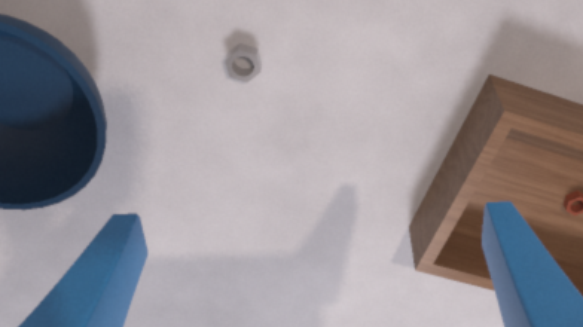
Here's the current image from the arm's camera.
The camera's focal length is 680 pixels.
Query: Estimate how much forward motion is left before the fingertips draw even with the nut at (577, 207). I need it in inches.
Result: about 4.6 in
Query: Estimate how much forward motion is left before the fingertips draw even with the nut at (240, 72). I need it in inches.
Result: about 4.5 in
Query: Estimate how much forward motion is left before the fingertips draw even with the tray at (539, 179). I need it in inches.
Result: about 4.6 in
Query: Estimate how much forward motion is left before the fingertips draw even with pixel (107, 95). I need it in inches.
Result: about 4.6 in
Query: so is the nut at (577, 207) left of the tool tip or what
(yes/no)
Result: no
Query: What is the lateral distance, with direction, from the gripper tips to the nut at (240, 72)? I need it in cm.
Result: left: 3.3 cm
